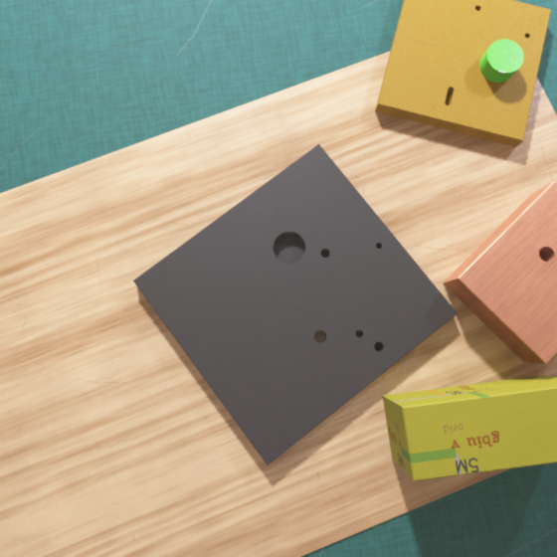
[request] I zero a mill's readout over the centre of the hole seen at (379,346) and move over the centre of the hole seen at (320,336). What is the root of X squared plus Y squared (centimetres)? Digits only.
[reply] 4.0
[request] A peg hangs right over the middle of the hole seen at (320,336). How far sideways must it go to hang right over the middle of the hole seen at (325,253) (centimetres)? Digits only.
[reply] 5.7
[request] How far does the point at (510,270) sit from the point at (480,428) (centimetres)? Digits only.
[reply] 10.2
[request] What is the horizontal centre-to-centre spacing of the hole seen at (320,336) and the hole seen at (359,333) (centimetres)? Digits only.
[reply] 2.6
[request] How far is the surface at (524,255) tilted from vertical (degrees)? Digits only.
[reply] 90
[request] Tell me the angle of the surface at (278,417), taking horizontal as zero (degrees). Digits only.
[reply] 0
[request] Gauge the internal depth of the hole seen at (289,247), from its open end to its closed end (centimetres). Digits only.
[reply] 0.6
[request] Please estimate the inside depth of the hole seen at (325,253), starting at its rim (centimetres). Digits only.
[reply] 0.4
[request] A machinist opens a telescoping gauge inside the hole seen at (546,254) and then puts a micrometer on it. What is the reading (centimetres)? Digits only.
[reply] 1.0
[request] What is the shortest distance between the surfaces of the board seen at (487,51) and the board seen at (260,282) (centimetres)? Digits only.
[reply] 5.1
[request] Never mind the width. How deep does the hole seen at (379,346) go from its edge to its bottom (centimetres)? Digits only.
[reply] 0.5
